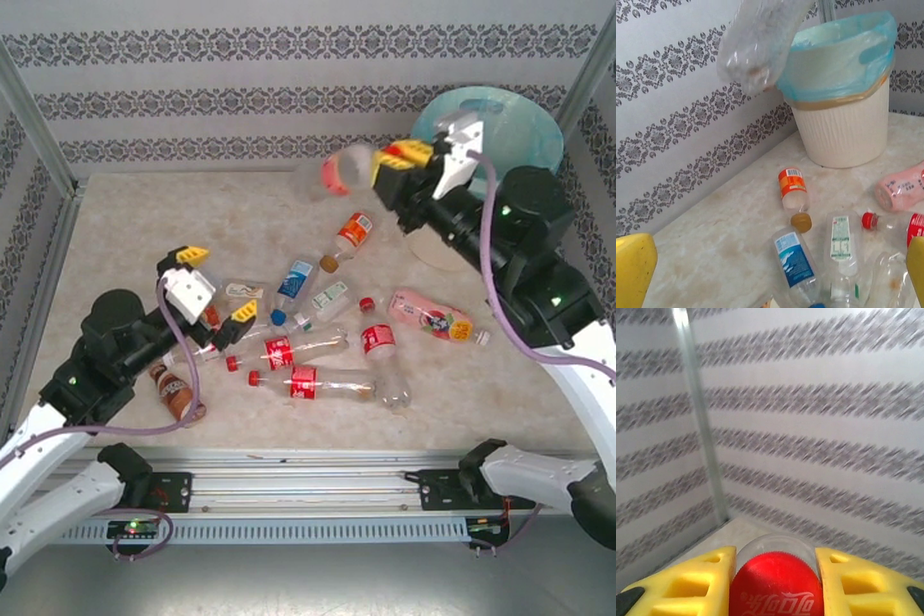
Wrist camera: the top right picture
Prompt: Looking at the image, how far left or right of the fingertips is the pink bottle at (922, 183)?
Response: 10.2 inches right

Prompt: Give the two-axis move, ignoring depth, that centers the gripper on the blue-labelled bottle at (796, 260).
Response: 0.9 inches right; 9.7 inches down

Prompt: How far would my fingertips travel in a straight line to get to the orange-labelled bottle at (791, 186)?
Response: about 17.5 inches

Prompt: How far does the blue-labelled bottle at (796, 260) lie from the point of view of this shot?
Response: about 15.5 inches

Prompt: what's the forward distance to the pink bottle at (922, 183) from the fingertips along the gripper's pointing direction
Response: about 12.7 inches

